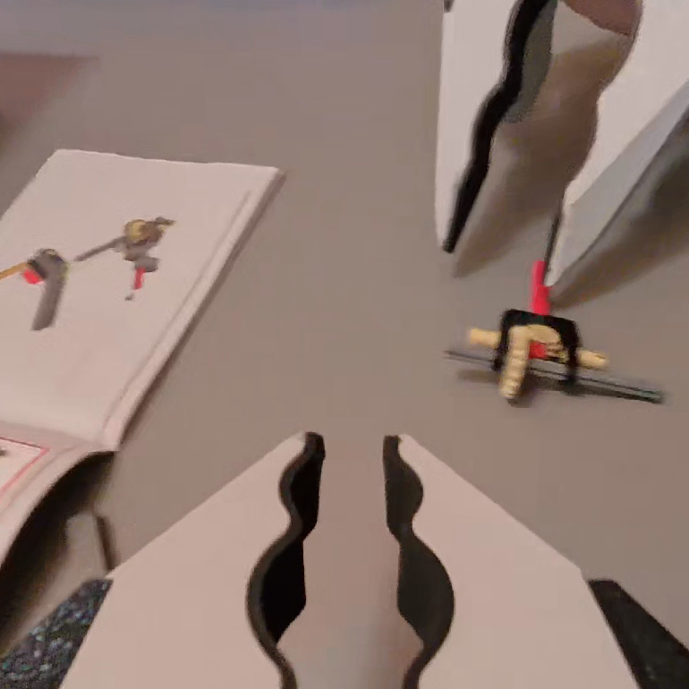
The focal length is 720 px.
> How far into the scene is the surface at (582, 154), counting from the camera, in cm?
~29.2 cm
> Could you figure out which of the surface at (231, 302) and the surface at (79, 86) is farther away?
The surface at (79, 86)
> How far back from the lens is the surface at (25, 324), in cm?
~26.5 cm
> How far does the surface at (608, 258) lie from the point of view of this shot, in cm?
~25.3 cm
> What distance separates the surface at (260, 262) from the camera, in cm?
~27.7 cm
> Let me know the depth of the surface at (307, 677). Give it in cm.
~16.7 cm
